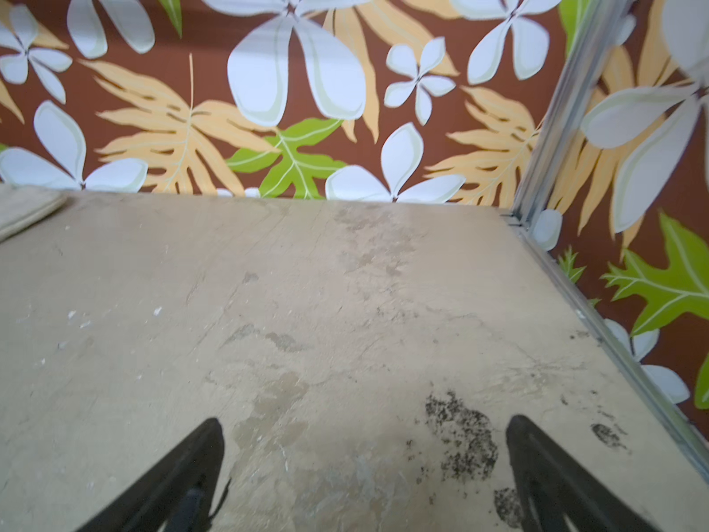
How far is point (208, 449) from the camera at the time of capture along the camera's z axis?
3.47 inches

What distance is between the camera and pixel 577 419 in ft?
0.711

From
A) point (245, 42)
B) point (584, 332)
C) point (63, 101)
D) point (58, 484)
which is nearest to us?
point (58, 484)

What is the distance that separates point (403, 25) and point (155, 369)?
1.443ft

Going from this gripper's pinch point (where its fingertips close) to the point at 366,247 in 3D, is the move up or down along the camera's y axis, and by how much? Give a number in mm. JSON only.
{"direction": "up", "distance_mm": 73}

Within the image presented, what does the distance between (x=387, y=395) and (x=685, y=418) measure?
0.283 m

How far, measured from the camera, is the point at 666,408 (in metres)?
0.257

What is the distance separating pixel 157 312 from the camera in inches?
10.95

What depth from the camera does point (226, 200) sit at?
44.8 cm

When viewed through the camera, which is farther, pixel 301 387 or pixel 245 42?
pixel 245 42

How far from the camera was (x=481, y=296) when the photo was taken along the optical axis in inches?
12.36

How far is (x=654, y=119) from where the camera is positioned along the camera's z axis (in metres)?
0.306

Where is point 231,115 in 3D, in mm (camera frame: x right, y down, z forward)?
(-175, -202, 432)

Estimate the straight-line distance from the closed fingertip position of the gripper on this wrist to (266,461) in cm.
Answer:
12.9

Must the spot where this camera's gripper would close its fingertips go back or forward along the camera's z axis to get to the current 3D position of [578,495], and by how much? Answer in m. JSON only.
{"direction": "back", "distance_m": 0.030}

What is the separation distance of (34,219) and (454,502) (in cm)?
51.9

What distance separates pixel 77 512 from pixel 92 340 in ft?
0.420

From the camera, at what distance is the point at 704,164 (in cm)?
25.9

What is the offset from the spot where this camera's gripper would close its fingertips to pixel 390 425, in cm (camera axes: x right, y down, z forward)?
(2.2, 5.4, 11.4)

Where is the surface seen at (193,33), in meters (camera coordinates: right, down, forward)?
(-0.201, -0.272, 0.377)

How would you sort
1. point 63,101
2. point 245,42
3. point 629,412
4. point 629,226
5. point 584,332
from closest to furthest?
point 629,412 < point 584,332 < point 629,226 < point 245,42 < point 63,101

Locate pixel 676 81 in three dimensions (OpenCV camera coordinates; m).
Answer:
(0.317, -0.169, 0.285)

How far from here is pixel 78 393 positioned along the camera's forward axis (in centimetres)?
21.7

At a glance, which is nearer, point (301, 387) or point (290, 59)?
point (301, 387)

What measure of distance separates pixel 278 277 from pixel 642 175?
0.410 metres

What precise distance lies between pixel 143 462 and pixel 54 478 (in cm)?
4.6

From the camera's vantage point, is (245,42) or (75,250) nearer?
(75,250)
